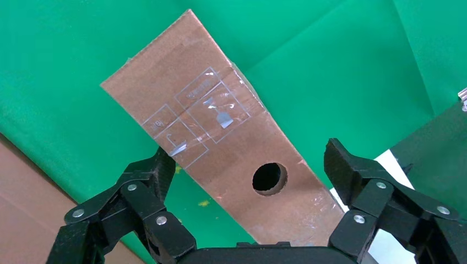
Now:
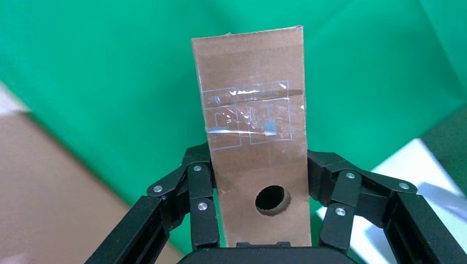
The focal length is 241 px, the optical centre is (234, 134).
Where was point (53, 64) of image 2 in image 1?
out of view
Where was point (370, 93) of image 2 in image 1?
[348, 97]
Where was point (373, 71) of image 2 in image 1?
[353, 74]
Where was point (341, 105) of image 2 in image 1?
[317, 108]
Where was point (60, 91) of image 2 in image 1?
out of view
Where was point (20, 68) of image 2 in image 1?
out of view
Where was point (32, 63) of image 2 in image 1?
out of view
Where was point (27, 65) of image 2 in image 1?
out of view
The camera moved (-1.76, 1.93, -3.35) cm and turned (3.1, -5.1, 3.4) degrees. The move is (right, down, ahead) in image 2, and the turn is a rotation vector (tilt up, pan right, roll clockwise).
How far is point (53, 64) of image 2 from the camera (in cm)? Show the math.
In image 1: out of view, so can't triangulate
Estimated depth ≈ 32.6 cm
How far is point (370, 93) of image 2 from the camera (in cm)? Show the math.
In image 1: (348, 97)
Lens distortion: small
With the camera's turn undone = (348, 97) rotated by (-3.1, 5.1, -3.4) degrees = (372, 101)
Disparity in y = 101 - 93 = 8 px, too small to triangulate
Estimated depth ≈ 40.1 cm
